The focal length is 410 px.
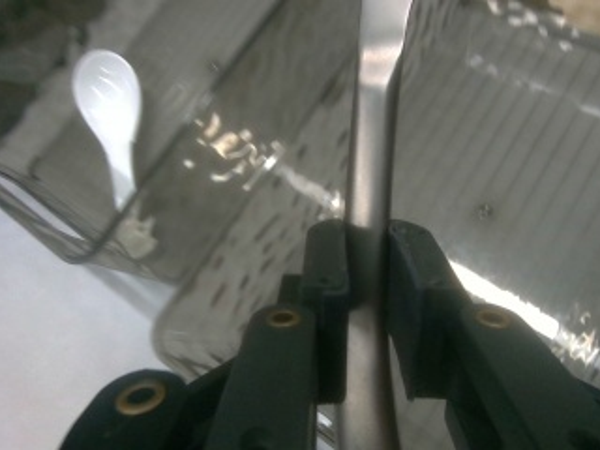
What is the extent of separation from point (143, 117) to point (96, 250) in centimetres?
14.0

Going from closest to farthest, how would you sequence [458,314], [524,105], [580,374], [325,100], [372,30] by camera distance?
1. [458,314]
2. [372,30]
3. [580,374]
4. [524,105]
5. [325,100]

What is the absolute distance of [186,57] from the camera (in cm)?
28.5

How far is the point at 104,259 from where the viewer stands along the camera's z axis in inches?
6.85

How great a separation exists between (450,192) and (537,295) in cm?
6.7

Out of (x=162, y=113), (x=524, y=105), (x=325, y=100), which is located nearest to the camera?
(x=524, y=105)

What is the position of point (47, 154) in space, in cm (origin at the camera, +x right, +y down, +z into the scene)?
(-17.1, -4.8, 28.9)

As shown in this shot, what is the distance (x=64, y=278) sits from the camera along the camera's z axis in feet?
0.851

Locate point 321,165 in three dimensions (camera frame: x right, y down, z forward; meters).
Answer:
(0.013, -0.035, 0.239)

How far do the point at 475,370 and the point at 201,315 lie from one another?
0.193 meters

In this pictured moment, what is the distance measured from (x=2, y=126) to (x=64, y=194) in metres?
0.079

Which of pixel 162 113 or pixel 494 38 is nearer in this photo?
pixel 494 38

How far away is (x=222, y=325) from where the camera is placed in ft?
0.741

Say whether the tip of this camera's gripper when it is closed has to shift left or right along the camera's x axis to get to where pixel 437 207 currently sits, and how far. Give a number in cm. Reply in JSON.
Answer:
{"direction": "right", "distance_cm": 5.7}

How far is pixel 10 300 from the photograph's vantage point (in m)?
0.264

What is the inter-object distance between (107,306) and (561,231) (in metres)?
0.253

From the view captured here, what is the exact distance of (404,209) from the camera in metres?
0.216

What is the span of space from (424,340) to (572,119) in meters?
0.205

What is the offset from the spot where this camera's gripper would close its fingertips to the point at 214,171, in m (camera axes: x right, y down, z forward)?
(-0.059, -0.033, 0.093)

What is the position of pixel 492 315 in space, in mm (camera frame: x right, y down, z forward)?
(31, 15, 64)

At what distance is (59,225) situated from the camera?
0.272 meters

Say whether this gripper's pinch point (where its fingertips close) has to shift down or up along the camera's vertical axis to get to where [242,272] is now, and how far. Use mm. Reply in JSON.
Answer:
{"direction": "down", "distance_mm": 20}

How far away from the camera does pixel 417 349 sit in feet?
0.223

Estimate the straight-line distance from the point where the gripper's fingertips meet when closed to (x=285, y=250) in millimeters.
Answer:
121

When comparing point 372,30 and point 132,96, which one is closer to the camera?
point 372,30

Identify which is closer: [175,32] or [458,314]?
[458,314]

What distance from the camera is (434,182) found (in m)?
0.216
